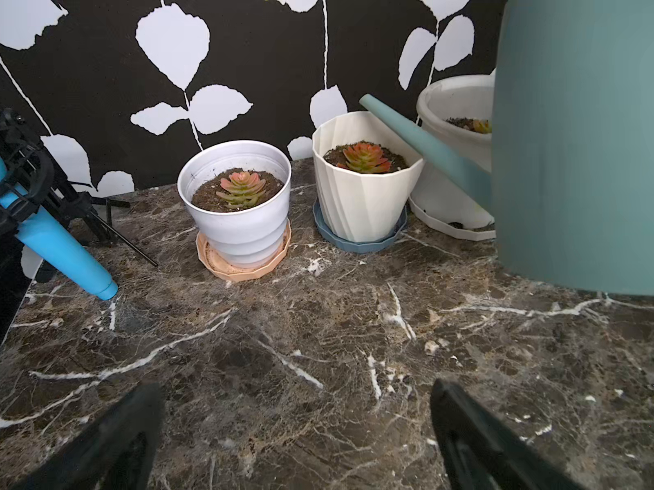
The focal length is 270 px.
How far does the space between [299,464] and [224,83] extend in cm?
48.4

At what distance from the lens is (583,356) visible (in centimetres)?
31.3

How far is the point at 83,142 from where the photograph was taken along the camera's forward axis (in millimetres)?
408

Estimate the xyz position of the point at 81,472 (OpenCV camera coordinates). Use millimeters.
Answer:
(-55, 48, 56)

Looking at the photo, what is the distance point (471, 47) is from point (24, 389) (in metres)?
0.805

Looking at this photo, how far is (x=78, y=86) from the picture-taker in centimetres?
36.0

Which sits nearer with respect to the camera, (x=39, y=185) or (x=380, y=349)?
(x=39, y=185)

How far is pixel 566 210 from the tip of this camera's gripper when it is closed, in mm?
178

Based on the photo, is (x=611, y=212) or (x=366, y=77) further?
(x=366, y=77)

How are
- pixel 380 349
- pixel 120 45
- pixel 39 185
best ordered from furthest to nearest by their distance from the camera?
1. pixel 120 45
2. pixel 380 349
3. pixel 39 185

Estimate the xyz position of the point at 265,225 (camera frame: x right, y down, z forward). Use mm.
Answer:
(-70, -21, 300)

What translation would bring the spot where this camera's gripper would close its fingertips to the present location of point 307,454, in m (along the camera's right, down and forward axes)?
(-0.007, 0.126, 0.152)

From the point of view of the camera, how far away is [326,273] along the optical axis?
14.50 inches

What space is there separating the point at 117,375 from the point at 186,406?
0.090 m

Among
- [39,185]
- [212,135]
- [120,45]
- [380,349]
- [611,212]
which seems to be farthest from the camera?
[212,135]

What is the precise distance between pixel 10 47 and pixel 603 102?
59.9 cm

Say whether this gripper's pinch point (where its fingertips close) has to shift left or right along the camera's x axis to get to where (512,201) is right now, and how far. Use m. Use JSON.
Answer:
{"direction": "right", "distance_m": 0.132}

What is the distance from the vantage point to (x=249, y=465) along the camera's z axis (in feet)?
0.787

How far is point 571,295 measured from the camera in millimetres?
358

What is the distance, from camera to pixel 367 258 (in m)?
0.385

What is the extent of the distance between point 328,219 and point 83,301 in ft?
1.119

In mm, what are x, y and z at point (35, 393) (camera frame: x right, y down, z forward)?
(-311, 150, 262)

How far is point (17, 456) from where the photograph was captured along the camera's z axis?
0.231m

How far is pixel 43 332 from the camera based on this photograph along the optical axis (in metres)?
0.302

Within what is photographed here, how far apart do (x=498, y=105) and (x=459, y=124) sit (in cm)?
25.9

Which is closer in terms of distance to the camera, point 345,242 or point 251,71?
point 345,242

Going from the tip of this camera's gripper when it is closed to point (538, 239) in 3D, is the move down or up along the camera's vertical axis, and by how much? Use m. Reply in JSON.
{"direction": "up", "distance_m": 0.051}
